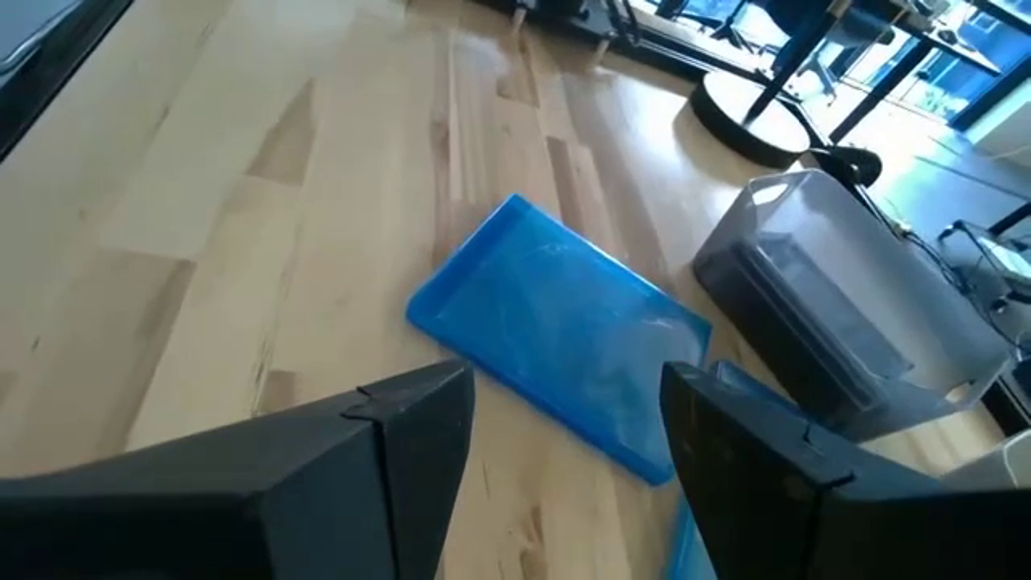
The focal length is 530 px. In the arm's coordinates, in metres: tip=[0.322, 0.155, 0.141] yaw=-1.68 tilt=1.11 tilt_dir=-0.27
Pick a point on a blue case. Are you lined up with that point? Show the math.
Blue case: pixel (532, 303)
Where the gripper would land if it went straight down: (431, 569)
Error right in the picture ~ 0.045 m
Error up in the picture ~ 0.156 m
Picture right, in the arm's axes = (cos(yaw), sin(yaw)) = (cos(-1.68), sin(-1.68)) = (-0.109, -0.994)
Picture up, in the arm's axes = (-sin(yaw), cos(yaw)) = (0.994, -0.109)
Move = error right * picture right + error up * picture up = 0.045 * (-0.109, -0.994) + 0.156 * (0.994, -0.109) = (0.150, -0.062) m
New position = tip + move = (0.322, 0.155) + (0.150, -0.062) = (0.472, 0.093) m
Distance to move = sqrt(0.150**2 + (-0.062)**2) = 0.162 m
Lined up (within 0.02 m)? 0.162 >= 0.02, so no
